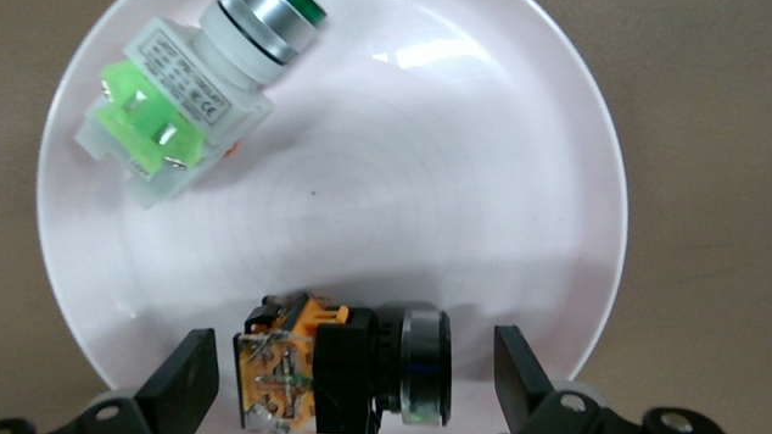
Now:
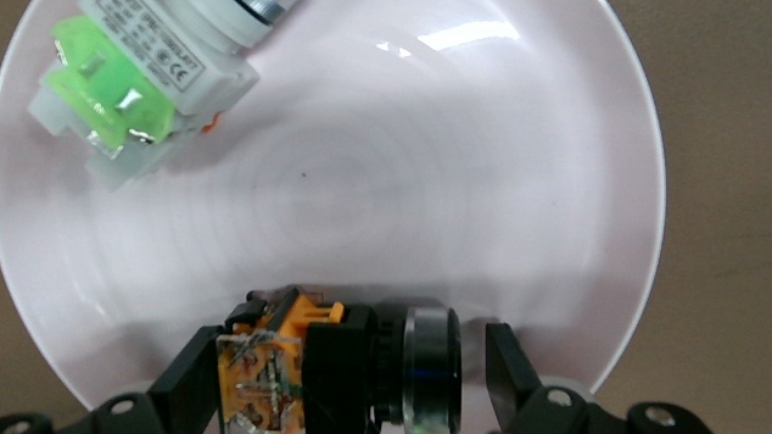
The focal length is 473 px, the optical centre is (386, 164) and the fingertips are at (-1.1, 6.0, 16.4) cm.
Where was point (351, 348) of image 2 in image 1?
[355, 346]
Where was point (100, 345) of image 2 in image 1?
[128, 337]
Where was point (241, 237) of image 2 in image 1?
[257, 247]
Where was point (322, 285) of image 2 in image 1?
[329, 290]
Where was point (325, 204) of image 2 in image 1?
[332, 219]
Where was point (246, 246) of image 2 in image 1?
[261, 256]
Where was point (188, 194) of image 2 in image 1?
[210, 210]
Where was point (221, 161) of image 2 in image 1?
[240, 180]
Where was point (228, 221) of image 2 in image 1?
[245, 233]
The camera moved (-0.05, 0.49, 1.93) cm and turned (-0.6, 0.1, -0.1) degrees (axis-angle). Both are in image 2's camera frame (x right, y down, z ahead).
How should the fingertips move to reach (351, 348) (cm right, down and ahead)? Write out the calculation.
Same point in image 1: (355, 346)
Lens distortion: small
Without the rotation = (355, 346) rotated by (0.6, -0.1, 0.1) degrees = (354, 340)
Disparity in y = 340 - 348 = -8 px, too small to triangulate
Estimated depth: about 12.7 cm
Right of the camera = (x - centre x) * depth / focal length = (351 - 386) * 12.7 / 473 = -0.9 cm
Down from the camera = (y - centre y) * depth / focal length = (348 - 164) * 12.7 / 473 = 4.9 cm
Offset = (right, down, depth) - fingertips = (-0.9, 4.9, 12.7) - (-1.1, 6.0, 16.4) = (0.2, -1.1, -3.7) cm
Between the fingers? maybe
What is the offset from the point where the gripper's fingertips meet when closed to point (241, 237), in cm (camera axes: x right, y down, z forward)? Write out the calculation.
Same point in image 1: (257, 247)
Lens distortion: small
Without the rotation = (257, 247) rotated by (0.6, -0.1, 0.1) degrees = (256, 242)
Disparity in x = 256 - 241 = 15 px
Pixels from centre = 256 - 386 = -130 px
Depth = (focal length * move right - pixels from centre * move ahead) / disparity = (473 * (-0.05) - (-130) * 1.93) / 15 = (-23.65 - (-250.9)) / 15 = 227.25 / 15 = 15.2 cm
Right of the camera = (x - centre x) * depth / focal length = (241 - 386) * 15.2 / 473 = -4.7 cm
Down from the camera = (y - centre y) * depth / focal length = (237 - 164) * 15.2 / 473 = 2.3 cm
Offset = (right, down, depth) - fingertips = (-4.7, 2.3, 15.2) - (-1.1, 6.0, 16.4) = (-3.6, -3.7, -1.2) cm
Between the fingers? no
